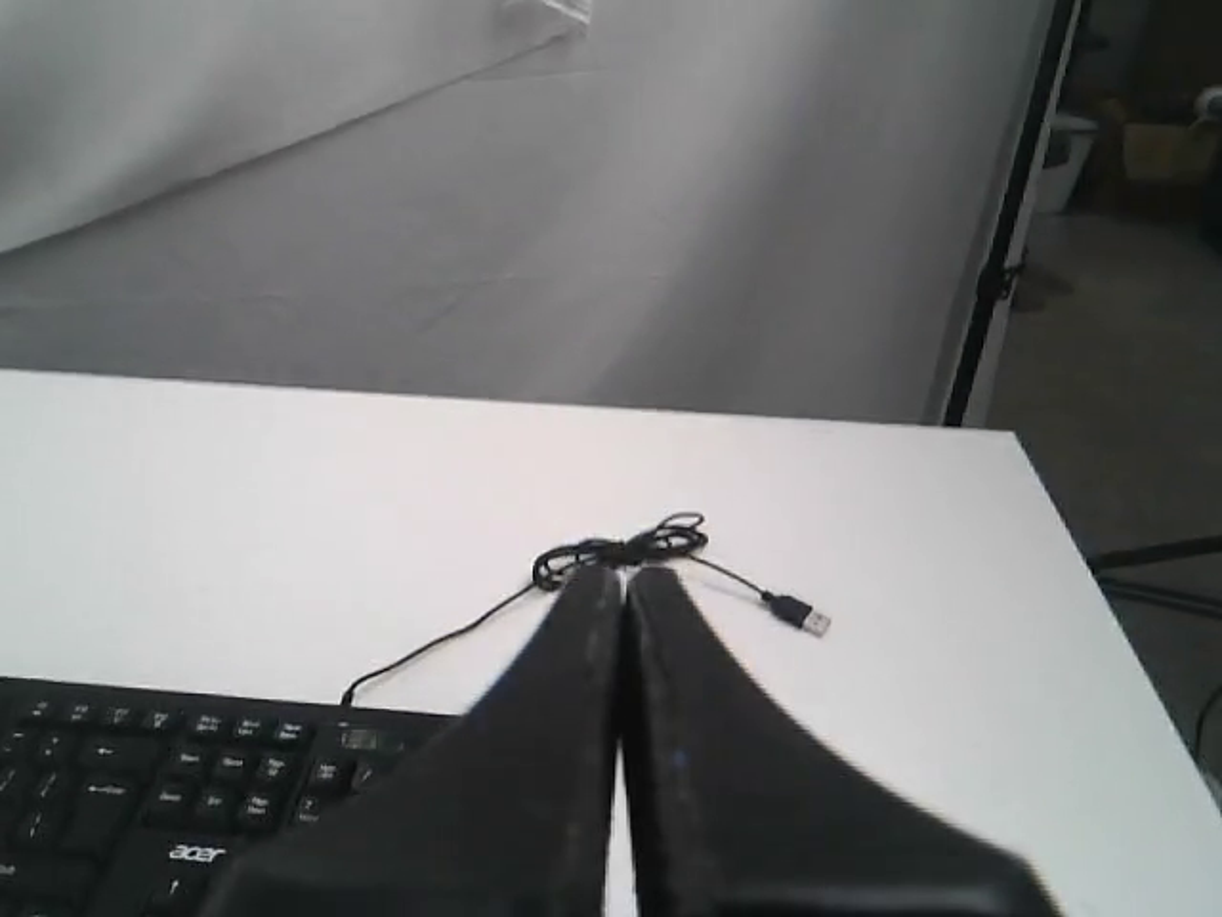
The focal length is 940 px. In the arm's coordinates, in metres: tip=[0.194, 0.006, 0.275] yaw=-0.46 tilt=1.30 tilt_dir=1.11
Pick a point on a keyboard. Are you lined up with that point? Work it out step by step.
Keyboard: pixel (134, 791)
Spot straight below the gripper: below the image
Offset right in the image ≈ -0.192 m
Offset up in the image ≈ 0.160 m
Image right, in the arm's axes = (cos(yaw), sin(yaw)) = (cos(-0.46), sin(-0.46)) = (0.896, -0.444)
Image up, in the arm's axes = (-sin(yaw), cos(yaw)) = (0.444, 0.896)
Move = offset right × image right + offset up × image up = -0.192 × (0.896, -0.444) + 0.160 × (0.444, 0.896) = (-0.101, 0.229) m
Target = tip + move = (0.194, 0.006) + (-0.101, 0.229) = (0.093, 0.235) m
Length of the move = √((-0.101)² + 0.229²) = 0.250 m
Lined up (within 0.02 m)? 0.250 ≥ 0.02, so no
